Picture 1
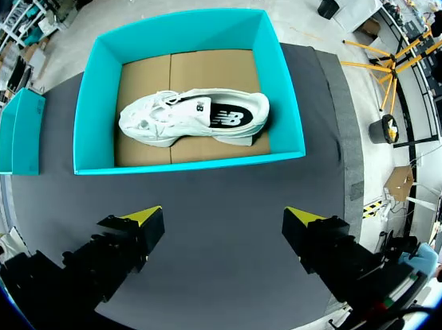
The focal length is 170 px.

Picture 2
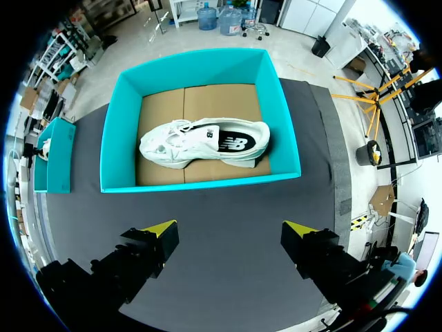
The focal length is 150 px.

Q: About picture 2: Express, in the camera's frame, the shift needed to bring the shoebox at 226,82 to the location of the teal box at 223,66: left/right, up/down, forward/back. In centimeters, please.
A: 0.5 to the left; 0.7 up; 7.1 back
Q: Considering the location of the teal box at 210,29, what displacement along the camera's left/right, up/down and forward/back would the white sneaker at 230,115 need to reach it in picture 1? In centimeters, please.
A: 4.1 to the left; 20.0 up; 0.8 back
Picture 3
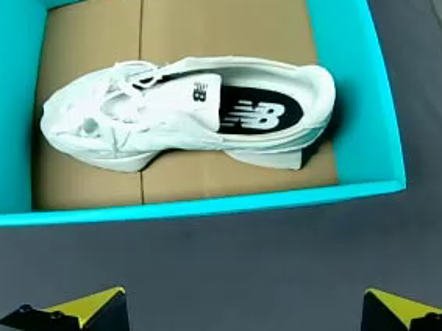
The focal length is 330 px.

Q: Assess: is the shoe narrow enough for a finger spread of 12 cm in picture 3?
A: Yep.
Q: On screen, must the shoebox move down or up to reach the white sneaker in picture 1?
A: down
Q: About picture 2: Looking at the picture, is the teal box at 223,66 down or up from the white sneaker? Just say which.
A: up
